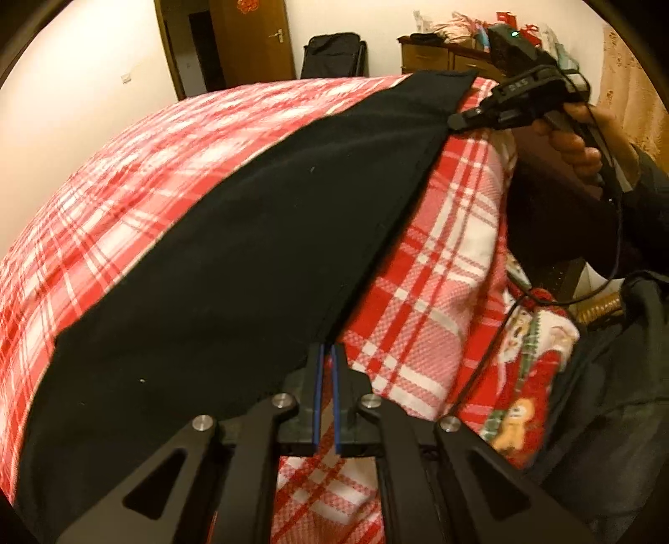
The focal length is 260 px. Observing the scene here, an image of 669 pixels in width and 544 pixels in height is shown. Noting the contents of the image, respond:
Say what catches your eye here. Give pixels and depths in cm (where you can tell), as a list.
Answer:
- red plaid blanket (125, 176): 34.3 cm
- dark bag (606, 398)
- cartoon-print cloth (531, 377)
- door (251, 42)

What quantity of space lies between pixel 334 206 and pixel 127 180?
0.419m

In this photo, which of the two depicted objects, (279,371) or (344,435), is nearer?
(344,435)

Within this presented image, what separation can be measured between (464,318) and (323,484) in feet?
0.425

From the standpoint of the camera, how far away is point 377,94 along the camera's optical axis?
273mm

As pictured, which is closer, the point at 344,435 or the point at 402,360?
the point at 344,435

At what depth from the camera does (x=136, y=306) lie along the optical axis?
0.134m

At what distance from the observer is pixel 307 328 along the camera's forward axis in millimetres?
131

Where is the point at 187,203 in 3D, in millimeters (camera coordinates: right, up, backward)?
(-142, 84, -224)

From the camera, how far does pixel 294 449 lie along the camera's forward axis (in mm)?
65

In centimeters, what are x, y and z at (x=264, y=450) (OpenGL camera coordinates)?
(-1.6, -4.3, -5.5)

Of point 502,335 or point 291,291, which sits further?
point 502,335

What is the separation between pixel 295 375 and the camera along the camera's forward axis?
0.096m

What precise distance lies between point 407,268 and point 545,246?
0.212 m

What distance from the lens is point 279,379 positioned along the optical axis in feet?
0.379

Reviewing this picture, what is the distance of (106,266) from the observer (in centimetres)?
18.8

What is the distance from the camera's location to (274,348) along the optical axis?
0.124 metres

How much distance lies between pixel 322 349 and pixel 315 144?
0.638 feet
